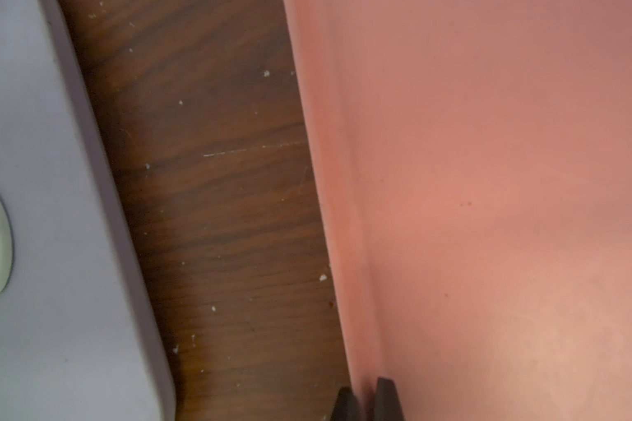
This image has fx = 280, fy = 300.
<question>What's the sideways correction so the jaws line up with the pink tray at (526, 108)? Use a full sentence.</question>
<answer>Relative to the jaws, the side-to-side position of the pink tray is 2.1 inches right.</answer>
<question>Does the TCP fall short of the pink tray after 2 inches along its heading?</question>
<answer>no</answer>
<question>wrist cam says up or down from the gripper's centerline for the pink tray? Use a full sentence.</question>
<answer>To be aimed dead at the pink tray, I should move in my camera view up.</answer>
